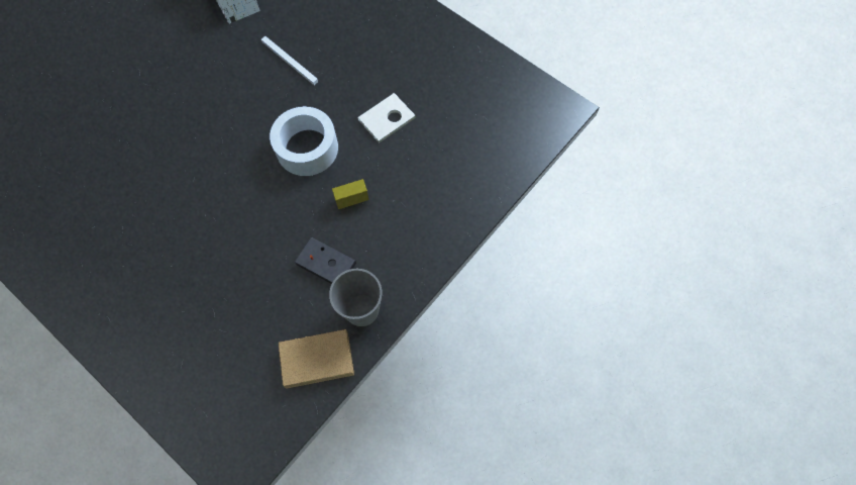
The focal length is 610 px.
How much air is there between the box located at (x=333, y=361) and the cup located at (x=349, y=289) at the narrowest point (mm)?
~13 millimeters
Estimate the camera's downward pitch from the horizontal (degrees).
~68°
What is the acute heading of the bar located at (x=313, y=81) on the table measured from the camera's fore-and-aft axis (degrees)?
~47°
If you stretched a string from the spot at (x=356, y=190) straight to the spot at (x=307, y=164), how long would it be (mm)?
~96 millimeters
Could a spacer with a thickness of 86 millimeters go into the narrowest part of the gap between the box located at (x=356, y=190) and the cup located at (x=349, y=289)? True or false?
True
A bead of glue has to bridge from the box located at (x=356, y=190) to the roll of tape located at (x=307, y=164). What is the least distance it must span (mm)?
~56 millimeters
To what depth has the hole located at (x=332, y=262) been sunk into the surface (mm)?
~6 millimeters
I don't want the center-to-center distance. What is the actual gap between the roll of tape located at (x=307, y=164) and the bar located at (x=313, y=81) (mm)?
~79 millimeters
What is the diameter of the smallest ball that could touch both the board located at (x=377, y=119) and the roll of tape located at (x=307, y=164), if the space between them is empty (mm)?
~51 millimeters
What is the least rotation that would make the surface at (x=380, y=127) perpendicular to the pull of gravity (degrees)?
~0°
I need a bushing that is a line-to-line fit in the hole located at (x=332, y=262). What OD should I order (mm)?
~14 millimeters
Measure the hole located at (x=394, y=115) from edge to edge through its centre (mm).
~26 millimeters
